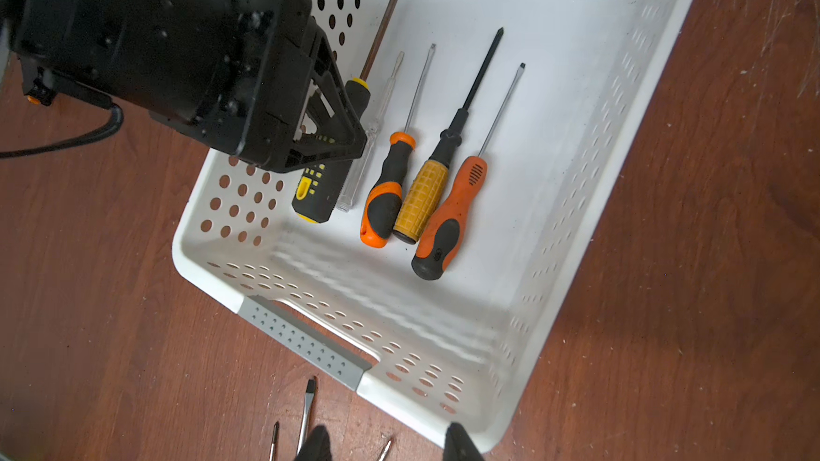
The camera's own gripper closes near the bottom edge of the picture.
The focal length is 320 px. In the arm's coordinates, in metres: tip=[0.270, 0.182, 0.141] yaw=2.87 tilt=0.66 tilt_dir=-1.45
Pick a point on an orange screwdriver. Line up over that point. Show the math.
Orange screwdriver: pixel (444, 232)
Going straight down, the gripper lands at: (419, 395)
Error right in the image ≈ 0.007 m
Error up in the image ≈ 0.083 m
Image right, in the arm's axes = (cos(yaw), sin(yaw)) = (cos(2.87), sin(2.87)) = (-0.963, 0.268)
Image up, in the arm's axes = (-sin(yaw), cos(yaw)) = (-0.268, -0.963)
Move = error right × image right + error up × image up = 0.007 × (-0.963, 0.268) + 0.083 × (-0.268, -0.963) = (-0.029, -0.078) m
New position = tip + move = (0.270, 0.182) + (-0.029, -0.078) = (0.241, 0.104) m
Length of the move = √((-0.029)² + (-0.078)²) = 0.083 m
Lined up to begin with (within 0.02 m)? 0.083 ≥ 0.02, so no
